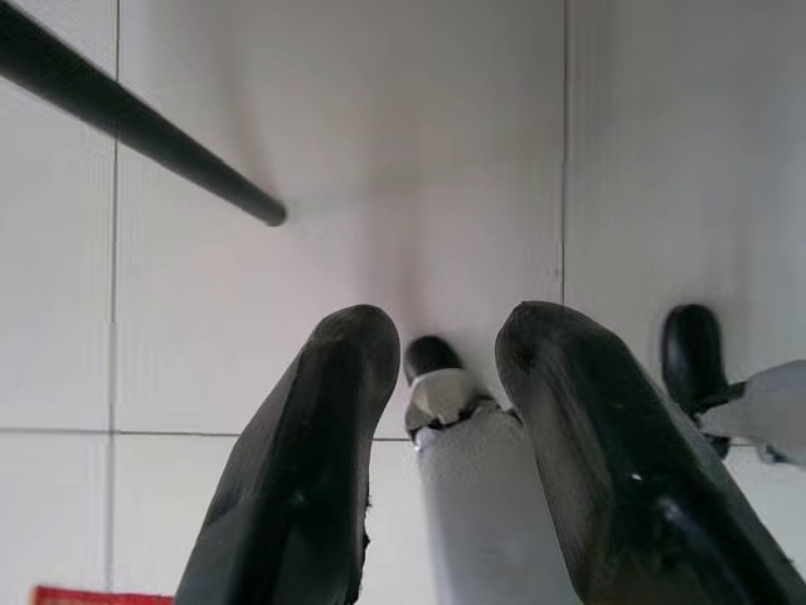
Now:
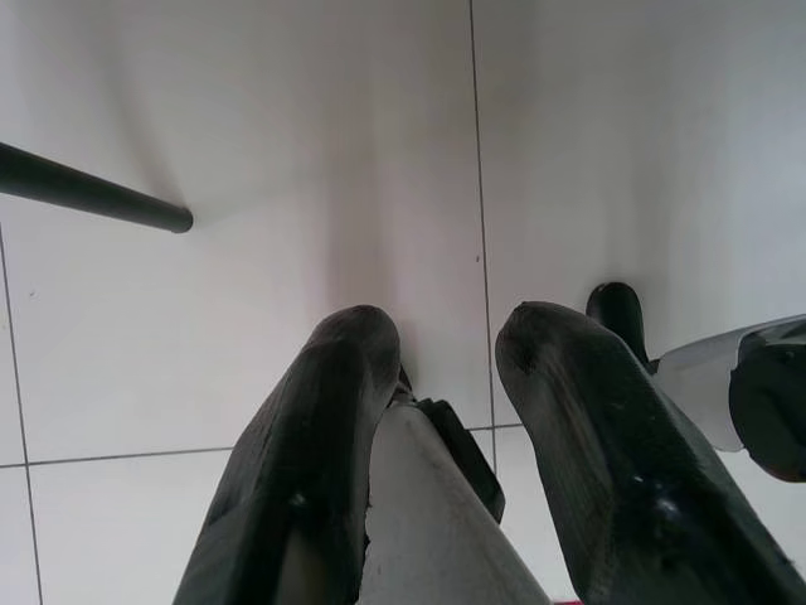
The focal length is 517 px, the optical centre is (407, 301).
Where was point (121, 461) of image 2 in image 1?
[197, 439]
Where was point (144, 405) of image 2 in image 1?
[224, 386]
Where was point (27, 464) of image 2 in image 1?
[111, 432]
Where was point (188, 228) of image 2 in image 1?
[280, 222]
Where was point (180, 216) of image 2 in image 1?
[276, 209]
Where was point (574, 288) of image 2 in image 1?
[651, 307]
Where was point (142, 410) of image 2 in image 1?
[222, 391]
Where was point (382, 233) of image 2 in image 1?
[463, 239]
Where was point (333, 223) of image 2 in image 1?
[417, 226]
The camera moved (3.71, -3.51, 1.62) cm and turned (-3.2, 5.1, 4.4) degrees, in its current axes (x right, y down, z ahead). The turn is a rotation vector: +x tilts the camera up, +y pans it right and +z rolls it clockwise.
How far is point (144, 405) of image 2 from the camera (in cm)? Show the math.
Match in image 1: (224, 386)
Lens distortion: small
With the camera's turn undone = (224, 386) rotated by (3.2, -5.1, -4.4) degrees = (179, 375)
Shift in x = 179 - 144 = 35 px
Pixels from centre = 179 - 407 = -228 px
Depth = (focal length * move right - pixels from centre * move ahead) / shift = (517 * 3.71 - (-228) * 1.62) / 35 = (1918.07 - (-369.36)) / 35 = 2287.43 / 35 = 65.4 cm
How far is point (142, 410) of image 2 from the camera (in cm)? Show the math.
Match in image 1: (222, 391)
Lens distortion: small
With the camera's turn undone = (222, 391) rotated by (3.2, -5.1, -4.4) degrees = (177, 380)
Shift in x = 177 - 142 = 35 px
Pixels from centre = 177 - 407 = -230 px
Depth = (focal length * move right - pixels from centre * move ahead) / shift = (517 * 3.71 - (-230) * 1.62) / 35 = (1918.07 - (-372.6)) / 35 = 2290.67 / 35 = 65.4 cm
